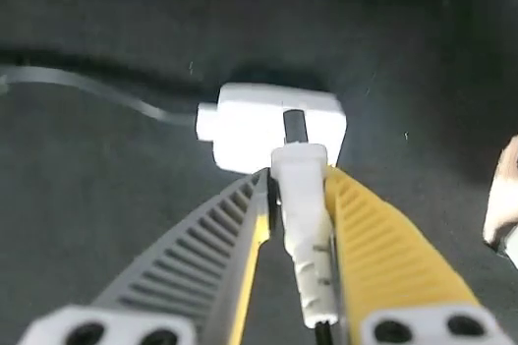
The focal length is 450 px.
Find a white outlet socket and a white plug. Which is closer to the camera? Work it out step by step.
White outlet socket: pixel (241, 127), depth ~ 17.6 cm
White plug: pixel (303, 224), depth ~ 11.8 cm
Compare the depths: 11.8 < 17.6
Closer: white plug
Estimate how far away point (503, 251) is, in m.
0.250
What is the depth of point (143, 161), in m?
0.201
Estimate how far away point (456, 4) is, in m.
0.180
